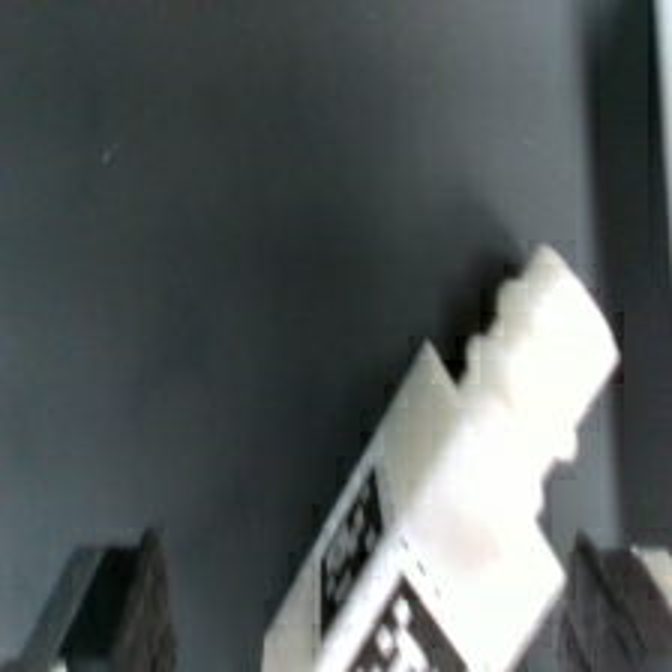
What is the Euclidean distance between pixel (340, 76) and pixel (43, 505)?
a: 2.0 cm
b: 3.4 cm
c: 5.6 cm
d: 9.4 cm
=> d
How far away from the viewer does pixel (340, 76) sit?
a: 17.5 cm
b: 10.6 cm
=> b
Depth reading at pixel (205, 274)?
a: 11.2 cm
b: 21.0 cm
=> a
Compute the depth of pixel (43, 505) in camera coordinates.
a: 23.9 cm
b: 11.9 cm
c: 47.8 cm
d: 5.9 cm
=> b
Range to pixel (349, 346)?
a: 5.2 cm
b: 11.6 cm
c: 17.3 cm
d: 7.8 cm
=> b
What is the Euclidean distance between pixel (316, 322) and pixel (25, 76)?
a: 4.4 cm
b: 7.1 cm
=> b
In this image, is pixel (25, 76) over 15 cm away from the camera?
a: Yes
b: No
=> b
